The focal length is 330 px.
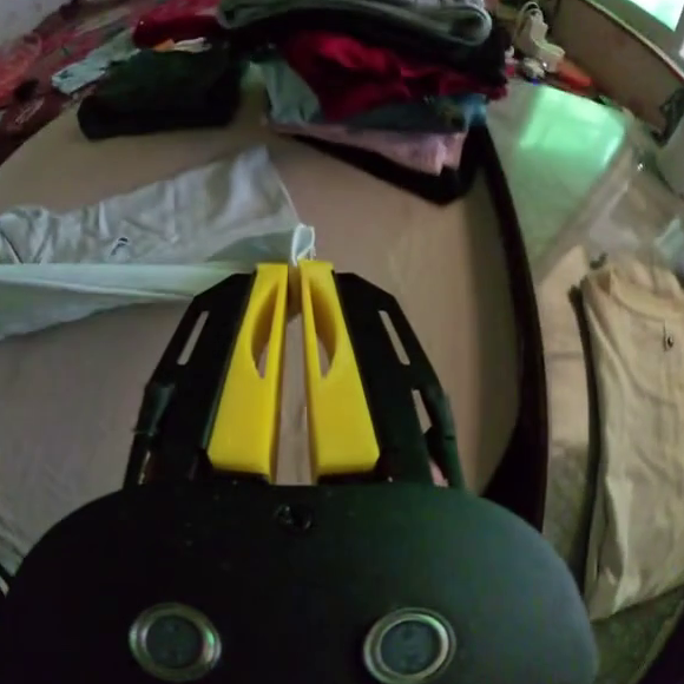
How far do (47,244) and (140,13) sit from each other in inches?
62.95

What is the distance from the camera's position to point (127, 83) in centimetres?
38.4

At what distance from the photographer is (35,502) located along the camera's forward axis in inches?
9.92

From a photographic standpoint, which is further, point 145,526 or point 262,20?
point 262,20

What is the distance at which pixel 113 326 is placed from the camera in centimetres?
32.1

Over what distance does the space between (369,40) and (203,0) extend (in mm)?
1503

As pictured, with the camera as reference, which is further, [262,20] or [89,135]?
[89,135]

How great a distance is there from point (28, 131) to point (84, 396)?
3.006 feet

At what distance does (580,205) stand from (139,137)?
71.0 cm

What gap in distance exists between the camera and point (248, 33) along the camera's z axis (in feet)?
0.84

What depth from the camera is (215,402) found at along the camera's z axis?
7.1 cm

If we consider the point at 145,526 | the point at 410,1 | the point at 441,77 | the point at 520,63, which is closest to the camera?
the point at 145,526

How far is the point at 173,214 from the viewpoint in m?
0.38

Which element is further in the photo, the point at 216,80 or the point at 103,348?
the point at 216,80

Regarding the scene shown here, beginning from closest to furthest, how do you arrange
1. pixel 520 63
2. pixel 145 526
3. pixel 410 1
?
pixel 145 526 < pixel 410 1 < pixel 520 63

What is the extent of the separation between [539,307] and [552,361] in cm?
5.5

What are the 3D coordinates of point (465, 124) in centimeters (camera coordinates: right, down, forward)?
(16.2, -25.3, 33.3)

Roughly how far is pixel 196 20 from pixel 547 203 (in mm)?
1036

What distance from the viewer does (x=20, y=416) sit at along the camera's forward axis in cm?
27.5

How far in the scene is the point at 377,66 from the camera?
0.836 ft

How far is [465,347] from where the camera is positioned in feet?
1.13

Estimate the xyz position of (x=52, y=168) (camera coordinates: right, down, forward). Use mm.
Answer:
(-541, -299, 400)

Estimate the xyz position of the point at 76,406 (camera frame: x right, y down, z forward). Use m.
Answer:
(-0.283, 0.087, 0.289)
